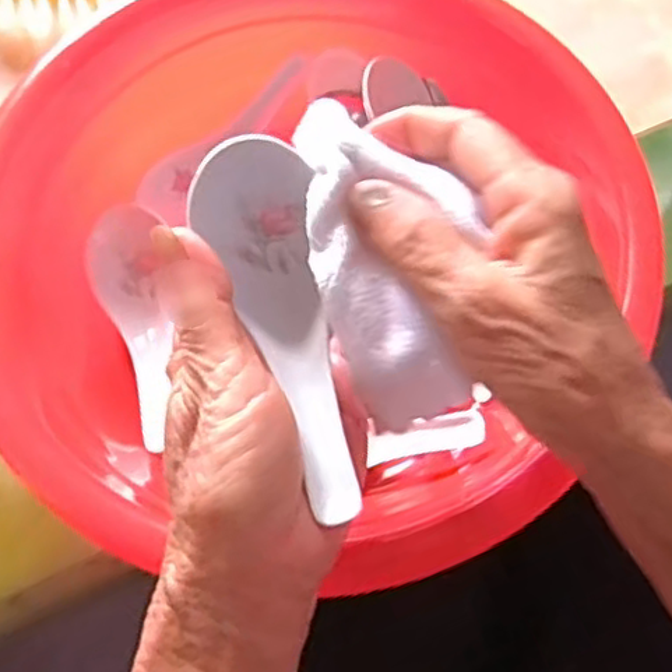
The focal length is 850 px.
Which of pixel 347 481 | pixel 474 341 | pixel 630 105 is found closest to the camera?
pixel 474 341

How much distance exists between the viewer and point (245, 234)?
292mm

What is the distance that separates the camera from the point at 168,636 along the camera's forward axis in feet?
0.879

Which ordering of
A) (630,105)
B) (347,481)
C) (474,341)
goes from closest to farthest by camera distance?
(474,341)
(347,481)
(630,105)

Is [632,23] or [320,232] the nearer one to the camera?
[320,232]

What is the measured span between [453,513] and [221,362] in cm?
12.4

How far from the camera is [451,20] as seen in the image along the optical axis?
0.423m

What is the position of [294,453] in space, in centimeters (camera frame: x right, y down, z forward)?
(-1.2, 3.6, 27.4)

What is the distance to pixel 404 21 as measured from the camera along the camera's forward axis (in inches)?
16.96

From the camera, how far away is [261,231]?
11.59 inches

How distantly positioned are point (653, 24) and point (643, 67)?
0.043 metres

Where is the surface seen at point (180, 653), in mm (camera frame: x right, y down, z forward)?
(-45, 92, 267)

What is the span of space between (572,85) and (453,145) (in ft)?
0.516

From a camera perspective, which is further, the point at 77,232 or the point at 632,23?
the point at 632,23

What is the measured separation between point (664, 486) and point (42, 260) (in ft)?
0.953

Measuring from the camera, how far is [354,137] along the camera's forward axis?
0.900 feet

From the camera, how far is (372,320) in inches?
10.83

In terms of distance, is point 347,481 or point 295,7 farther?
point 295,7

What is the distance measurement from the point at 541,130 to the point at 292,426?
0.225m

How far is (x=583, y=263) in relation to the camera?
0.251m

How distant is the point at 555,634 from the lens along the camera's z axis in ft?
1.597

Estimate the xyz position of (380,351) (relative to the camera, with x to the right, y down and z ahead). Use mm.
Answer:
(15, 4, 276)

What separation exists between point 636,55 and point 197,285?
375mm
